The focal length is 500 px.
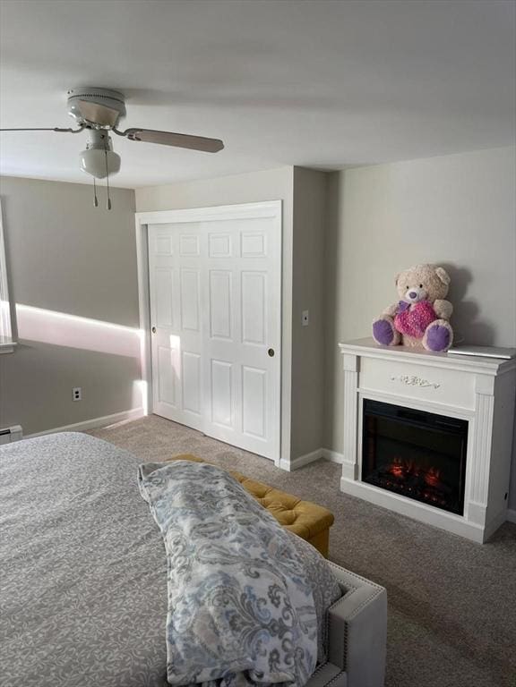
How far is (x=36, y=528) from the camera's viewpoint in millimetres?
1776

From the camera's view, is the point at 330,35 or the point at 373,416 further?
the point at 373,416

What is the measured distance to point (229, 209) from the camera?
13.3ft

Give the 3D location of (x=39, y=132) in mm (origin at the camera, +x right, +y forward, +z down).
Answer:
(-1131, 2594, -1094)

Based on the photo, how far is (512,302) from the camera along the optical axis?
3027 mm

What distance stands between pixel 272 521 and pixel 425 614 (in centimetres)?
117

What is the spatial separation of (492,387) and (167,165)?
258cm

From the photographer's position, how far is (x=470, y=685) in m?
1.92

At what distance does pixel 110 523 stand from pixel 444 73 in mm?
1982

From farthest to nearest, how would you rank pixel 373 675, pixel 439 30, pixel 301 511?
1. pixel 301 511
2. pixel 373 675
3. pixel 439 30

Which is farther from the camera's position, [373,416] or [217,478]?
[373,416]

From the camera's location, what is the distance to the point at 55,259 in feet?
14.4

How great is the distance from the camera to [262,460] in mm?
4094

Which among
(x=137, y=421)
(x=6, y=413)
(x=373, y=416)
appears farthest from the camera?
(x=137, y=421)

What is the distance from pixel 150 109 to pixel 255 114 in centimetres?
46

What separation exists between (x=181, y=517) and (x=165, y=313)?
352 centimetres

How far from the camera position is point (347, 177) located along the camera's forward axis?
3.75 metres

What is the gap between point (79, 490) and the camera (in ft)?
6.78

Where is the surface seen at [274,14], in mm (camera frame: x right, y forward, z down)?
(43, 1308, -860)

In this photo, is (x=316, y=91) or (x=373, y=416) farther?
(x=373, y=416)

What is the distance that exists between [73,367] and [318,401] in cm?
227

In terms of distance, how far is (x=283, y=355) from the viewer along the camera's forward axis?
12.6 feet

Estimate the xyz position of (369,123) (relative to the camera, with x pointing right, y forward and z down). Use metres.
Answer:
(0.54, 2.40, -1.06)
